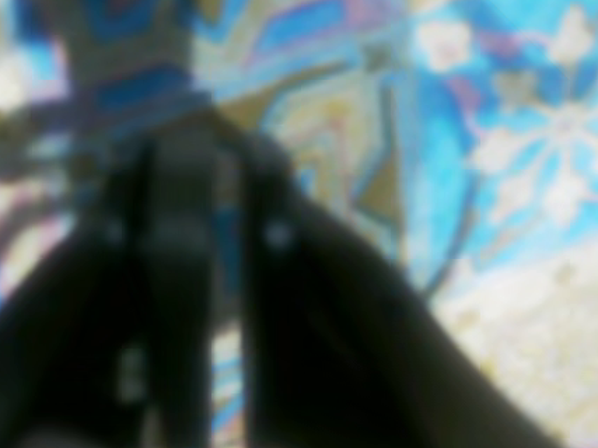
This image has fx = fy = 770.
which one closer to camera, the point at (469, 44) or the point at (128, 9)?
the point at (128, 9)
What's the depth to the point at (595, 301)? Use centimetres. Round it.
26 cm
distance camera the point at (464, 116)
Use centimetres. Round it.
20 cm
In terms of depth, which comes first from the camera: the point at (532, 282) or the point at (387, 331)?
the point at (387, 331)
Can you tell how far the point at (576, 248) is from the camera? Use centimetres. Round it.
24 cm
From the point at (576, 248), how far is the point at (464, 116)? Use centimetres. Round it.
7 cm
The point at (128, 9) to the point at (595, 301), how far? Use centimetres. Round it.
18 cm
